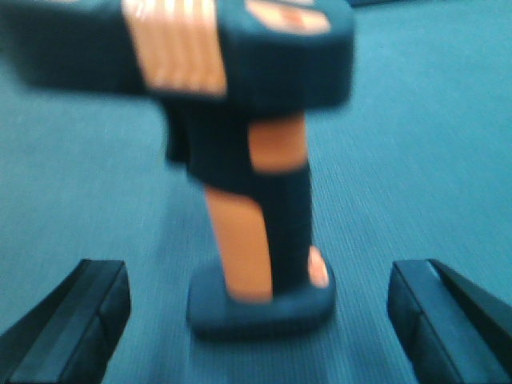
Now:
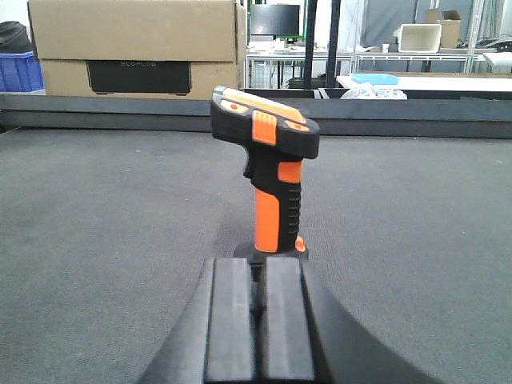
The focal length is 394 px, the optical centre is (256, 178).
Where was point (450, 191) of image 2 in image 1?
[506, 84]
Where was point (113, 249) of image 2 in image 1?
out of view
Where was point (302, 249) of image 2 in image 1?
[324, 281]
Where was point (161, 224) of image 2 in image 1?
[40, 230]
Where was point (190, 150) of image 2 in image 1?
hidden
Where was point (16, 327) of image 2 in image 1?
out of view
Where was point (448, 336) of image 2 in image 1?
out of view
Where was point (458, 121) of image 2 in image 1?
out of view
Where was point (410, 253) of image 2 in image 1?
[504, 228]
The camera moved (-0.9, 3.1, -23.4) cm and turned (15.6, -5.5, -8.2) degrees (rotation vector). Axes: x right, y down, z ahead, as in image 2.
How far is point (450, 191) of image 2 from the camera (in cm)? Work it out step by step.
Same point in image 1: (506, 84)
Lens distortion: small
Corrected for the turn = (506, 84) rotated by (-15.6, 5.5, 8.2) degrees = (562, 231)
Shift in x = 562 - 450 = 112 px
Pixels from centre = 562 - 256 = 306 px
Depth = (focal length · move right - pixels from centre · move ahead) / shift = (394 · (-0.9) - 306 · (-23.4)) / 112 = (-354.6 - (-7160.4)) / 112 = 6805.8 / 112 = 60.8 cm
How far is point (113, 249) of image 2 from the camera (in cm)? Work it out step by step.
Same point in image 1: out of view, so can't triangulate
Estimated depth ≈ 44.5 cm
